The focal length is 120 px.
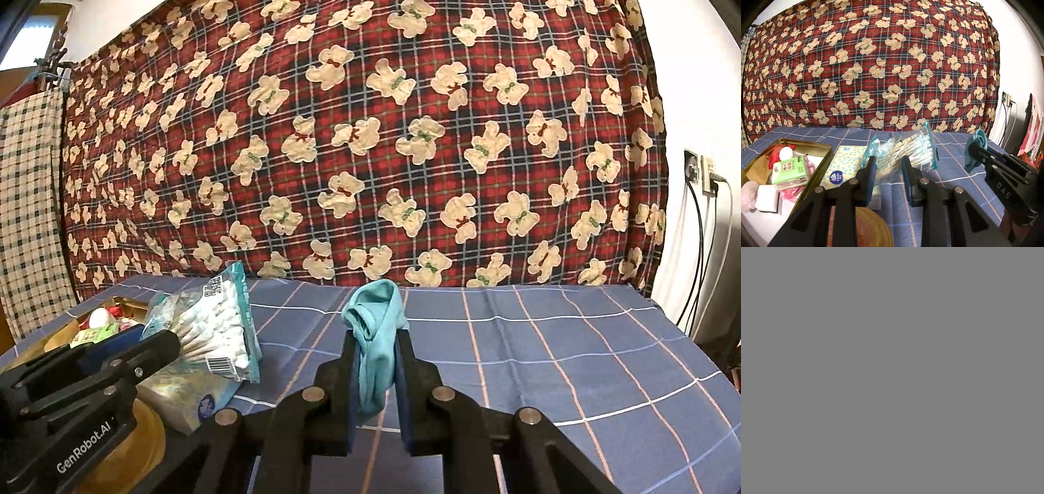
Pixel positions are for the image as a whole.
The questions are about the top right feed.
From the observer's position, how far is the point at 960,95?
438mm

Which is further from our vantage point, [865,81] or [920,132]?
[865,81]

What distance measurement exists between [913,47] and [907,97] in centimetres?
20.4

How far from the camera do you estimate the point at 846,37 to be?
0.305 metres

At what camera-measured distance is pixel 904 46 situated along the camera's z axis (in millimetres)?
342

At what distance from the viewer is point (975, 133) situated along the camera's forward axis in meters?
0.135

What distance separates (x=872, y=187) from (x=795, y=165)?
0.444 feet

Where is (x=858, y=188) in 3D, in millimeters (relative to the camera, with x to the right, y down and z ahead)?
(-22, 42, 74)

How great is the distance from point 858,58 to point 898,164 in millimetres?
383

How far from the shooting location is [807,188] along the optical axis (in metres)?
0.120

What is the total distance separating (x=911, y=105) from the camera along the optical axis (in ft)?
1.488

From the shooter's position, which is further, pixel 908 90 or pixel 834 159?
pixel 908 90

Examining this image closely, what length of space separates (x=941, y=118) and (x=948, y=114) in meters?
0.042

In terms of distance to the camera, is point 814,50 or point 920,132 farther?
point 814,50

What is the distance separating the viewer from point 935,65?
383 mm

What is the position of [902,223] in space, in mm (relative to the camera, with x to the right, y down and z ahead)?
(19, 140, 131)

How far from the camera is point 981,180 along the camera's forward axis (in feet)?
0.667
